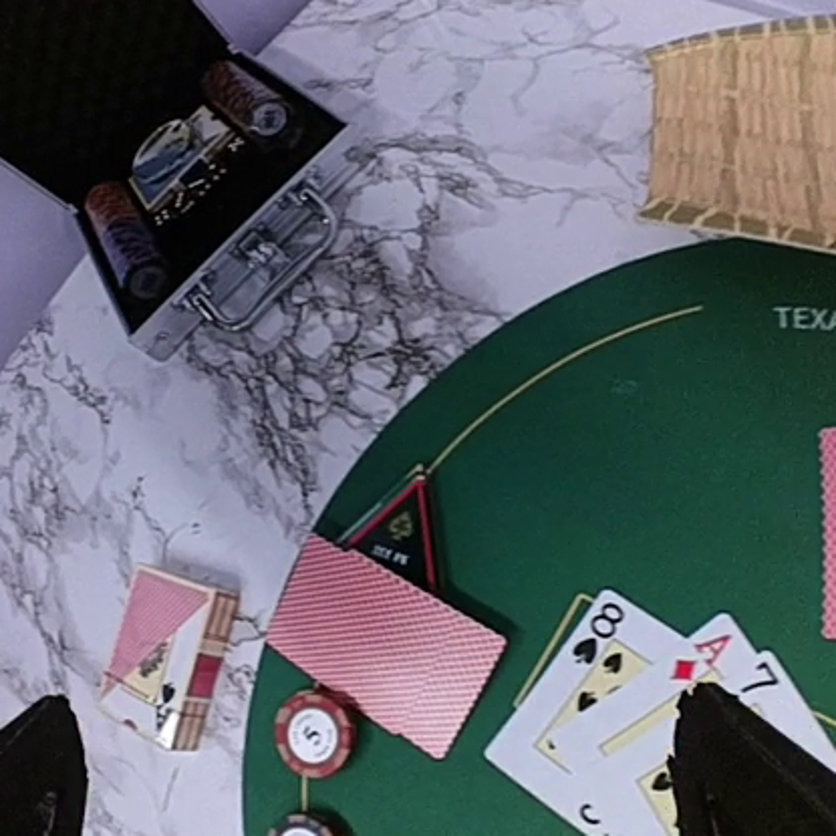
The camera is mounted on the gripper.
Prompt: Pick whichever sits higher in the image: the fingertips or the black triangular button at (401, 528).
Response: The black triangular button at (401, 528).

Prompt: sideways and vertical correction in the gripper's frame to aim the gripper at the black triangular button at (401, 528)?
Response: 13 mm to the right; 111 mm down.

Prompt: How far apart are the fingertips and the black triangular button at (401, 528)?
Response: 230 mm.

